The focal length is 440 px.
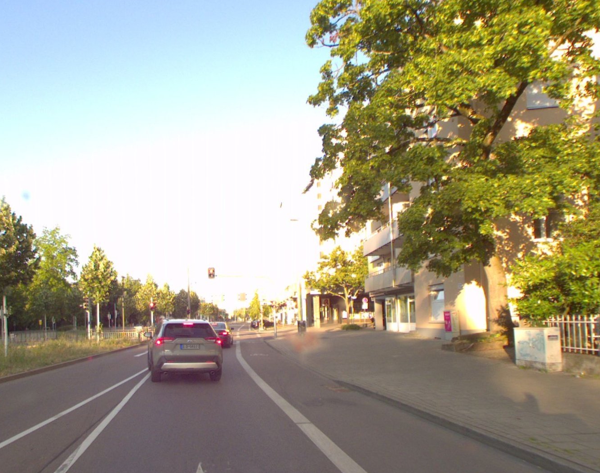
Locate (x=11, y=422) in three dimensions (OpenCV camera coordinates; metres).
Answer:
(-4.40, 2.76, 5.57)

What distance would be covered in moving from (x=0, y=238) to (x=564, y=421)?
15747 mm

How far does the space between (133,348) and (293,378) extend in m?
15.0

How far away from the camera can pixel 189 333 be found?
33.3 ft

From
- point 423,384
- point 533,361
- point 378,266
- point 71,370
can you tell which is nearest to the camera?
point 423,384

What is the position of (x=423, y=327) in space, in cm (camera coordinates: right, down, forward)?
(623, 485, 2466)

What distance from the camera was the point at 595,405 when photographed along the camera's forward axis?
7.22 meters

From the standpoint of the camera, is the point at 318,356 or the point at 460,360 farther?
the point at 318,356

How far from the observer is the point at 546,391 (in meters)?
8.42

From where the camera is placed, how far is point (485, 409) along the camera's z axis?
23.4 ft

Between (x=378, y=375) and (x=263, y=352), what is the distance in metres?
9.62

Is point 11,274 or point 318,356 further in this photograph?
point 318,356

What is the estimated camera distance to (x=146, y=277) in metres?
44.5

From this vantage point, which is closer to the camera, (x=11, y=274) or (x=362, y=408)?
(x=362, y=408)

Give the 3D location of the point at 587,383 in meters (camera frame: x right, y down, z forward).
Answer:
(5.15, 2.77, 9.16)

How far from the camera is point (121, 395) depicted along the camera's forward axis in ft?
27.3

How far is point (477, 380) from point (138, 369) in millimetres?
9531

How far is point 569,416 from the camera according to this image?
658 cm

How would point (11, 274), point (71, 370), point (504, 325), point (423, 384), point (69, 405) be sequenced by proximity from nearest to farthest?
point (69, 405), point (423, 384), point (71, 370), point (11, 274), point (504, 325)

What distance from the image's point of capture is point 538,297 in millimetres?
12143

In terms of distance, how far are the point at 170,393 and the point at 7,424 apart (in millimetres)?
3670

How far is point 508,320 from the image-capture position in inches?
659

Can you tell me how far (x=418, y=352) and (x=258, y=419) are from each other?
11.2m
